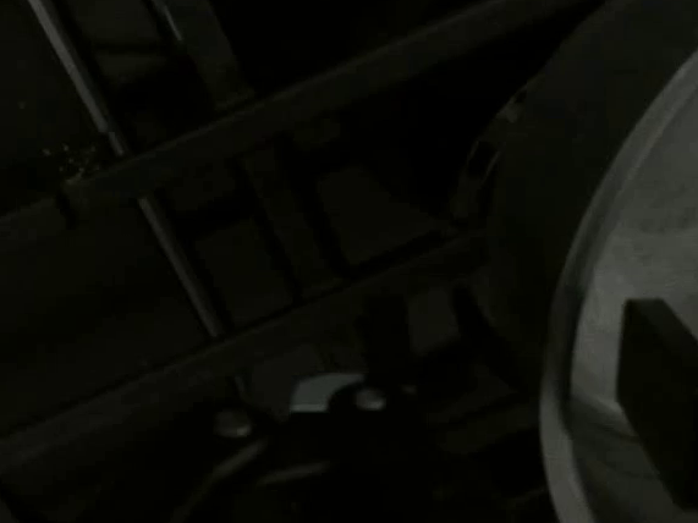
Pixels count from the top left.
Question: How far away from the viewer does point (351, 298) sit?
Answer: ~21.9 centimeters

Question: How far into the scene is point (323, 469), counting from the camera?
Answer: ~11.9 centimeters

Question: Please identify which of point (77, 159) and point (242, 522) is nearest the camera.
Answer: Point (242, 522)

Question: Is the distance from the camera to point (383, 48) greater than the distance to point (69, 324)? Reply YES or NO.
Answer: NO

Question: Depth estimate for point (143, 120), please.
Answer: ~21.2 centimeters

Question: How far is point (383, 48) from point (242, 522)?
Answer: ~11.8 centimeters

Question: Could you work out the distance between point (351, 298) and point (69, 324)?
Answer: ~7.6 centimeters

